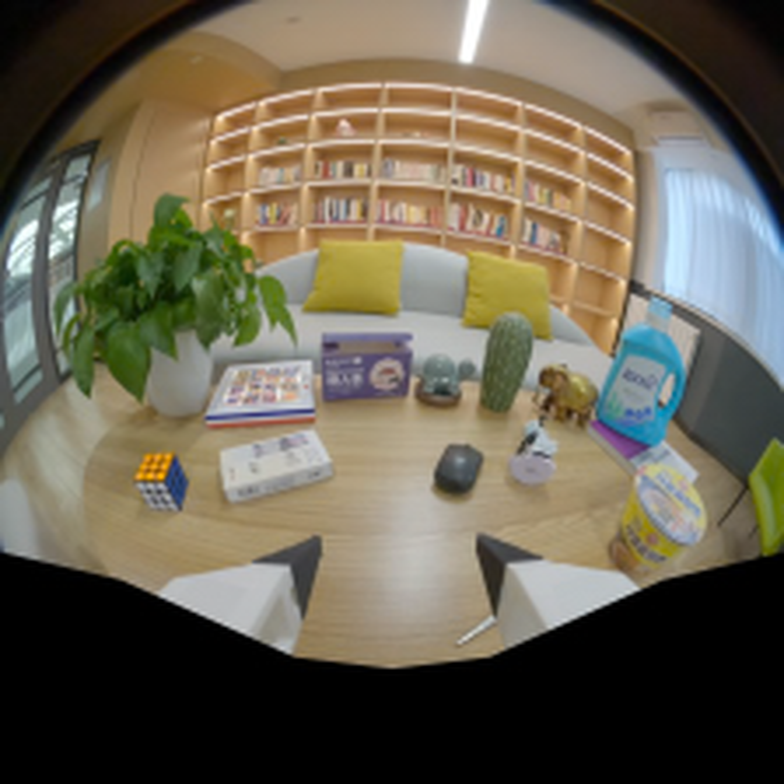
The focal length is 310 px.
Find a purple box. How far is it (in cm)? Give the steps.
Location: (365, 369)
Edges: (323, 367), (411, 367)
Span in pixels = 411 - 323 = 88 px
Physical span ≈ 15.6 cm
Distance = focal length × physical span / span in pixels = 310 × 15.6 / 88 = 55.0 cm
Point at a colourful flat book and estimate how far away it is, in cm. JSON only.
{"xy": [264, 390], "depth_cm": 52.0}
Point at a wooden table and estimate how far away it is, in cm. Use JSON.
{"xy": [386, 526], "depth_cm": 32.6}
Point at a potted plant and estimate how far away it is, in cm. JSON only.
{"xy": [166, 306], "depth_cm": 31.9}
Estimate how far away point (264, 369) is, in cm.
59.2
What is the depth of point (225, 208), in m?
2.206
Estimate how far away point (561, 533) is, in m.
0.311
